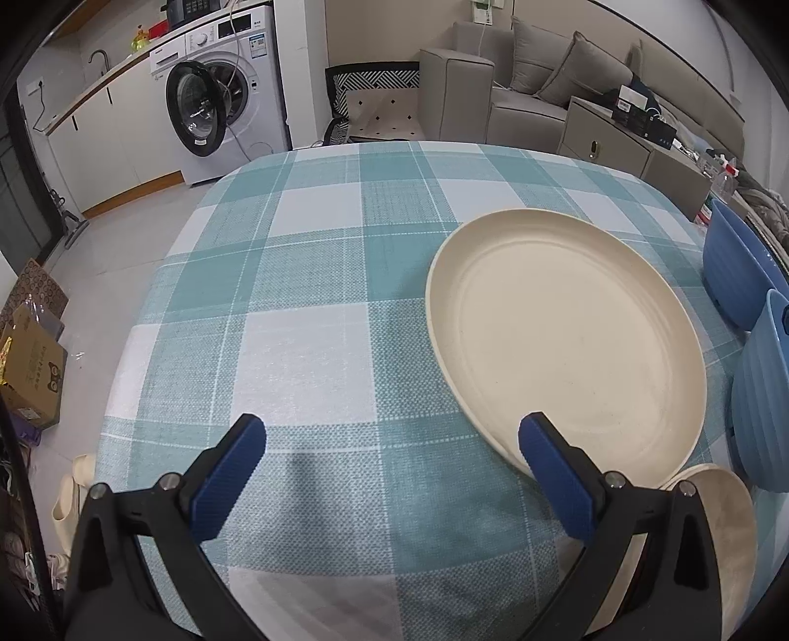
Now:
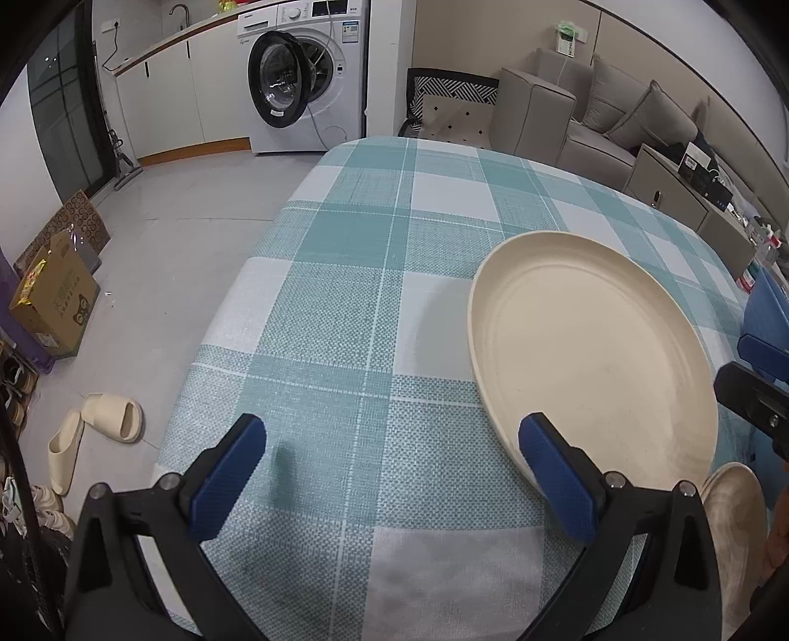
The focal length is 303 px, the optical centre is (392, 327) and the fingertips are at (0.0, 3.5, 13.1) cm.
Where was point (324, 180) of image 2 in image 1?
[197, 225]
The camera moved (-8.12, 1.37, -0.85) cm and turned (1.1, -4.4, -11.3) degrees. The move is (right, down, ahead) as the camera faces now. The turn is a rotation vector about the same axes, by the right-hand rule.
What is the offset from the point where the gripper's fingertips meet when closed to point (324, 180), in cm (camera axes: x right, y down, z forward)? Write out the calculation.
Match in image 1: (197, 225)
Lens distortion: too large to triangulate
Depth ≈ 25.9 cm
Right of the camera ≈ -6.4 cm
Down from the camera ≈ -14.0 cm
From the fingertips = (right, down, depth) - fingertips = (-6.4, -14.0, 25.9) - (0.0, 3.5, 13.1) = (-6.4, -17.5, 12.8) cm
Would closing now pinch that exact spot? no
